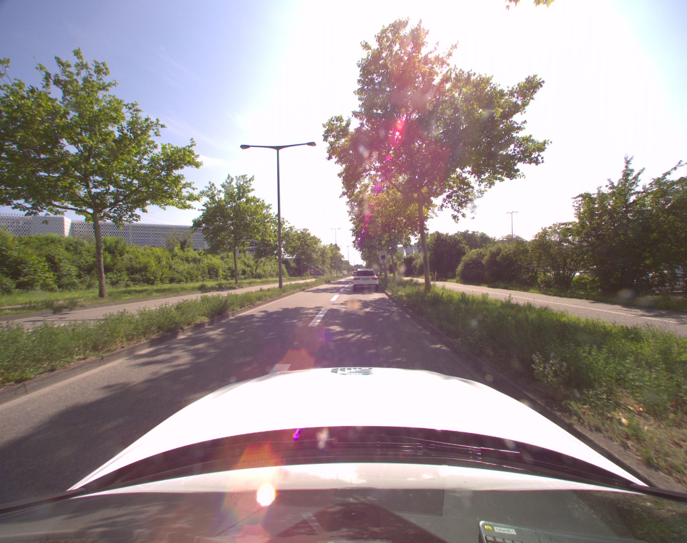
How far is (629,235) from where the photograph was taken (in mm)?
10888

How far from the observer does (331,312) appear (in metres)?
9.19

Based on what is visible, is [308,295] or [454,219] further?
[308,295]

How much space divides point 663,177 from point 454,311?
10.4 meters

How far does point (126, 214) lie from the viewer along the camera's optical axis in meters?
16.2

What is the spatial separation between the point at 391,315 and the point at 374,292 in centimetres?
874

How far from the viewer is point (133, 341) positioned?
5026 mm

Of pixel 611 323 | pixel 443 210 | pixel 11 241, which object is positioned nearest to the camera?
pixel 611 323

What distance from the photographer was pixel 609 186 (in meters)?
10.0

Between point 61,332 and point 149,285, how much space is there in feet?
101

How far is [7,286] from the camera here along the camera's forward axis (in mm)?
18269

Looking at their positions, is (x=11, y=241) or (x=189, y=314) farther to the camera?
(x=11, y=241)

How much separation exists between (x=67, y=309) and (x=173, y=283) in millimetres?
24977

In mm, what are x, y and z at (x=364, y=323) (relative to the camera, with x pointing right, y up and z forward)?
(448, -1494, 7270)

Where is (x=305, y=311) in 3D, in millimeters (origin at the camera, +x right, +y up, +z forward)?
(-1633, -1546, 9723)

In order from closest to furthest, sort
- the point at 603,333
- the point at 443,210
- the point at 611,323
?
1. the point at 603,333
2. the point at 611,323
3. the point at 443,210

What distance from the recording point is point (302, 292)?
18.0 m

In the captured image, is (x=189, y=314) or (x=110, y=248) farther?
(x=110, y=248)

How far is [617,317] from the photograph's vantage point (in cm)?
698

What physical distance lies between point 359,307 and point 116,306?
12.1 meters

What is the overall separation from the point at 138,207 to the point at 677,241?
25.8 meters

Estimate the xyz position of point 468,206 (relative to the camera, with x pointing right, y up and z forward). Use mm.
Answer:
(6365, 3326, 13631)

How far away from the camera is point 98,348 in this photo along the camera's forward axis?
4.46 metres
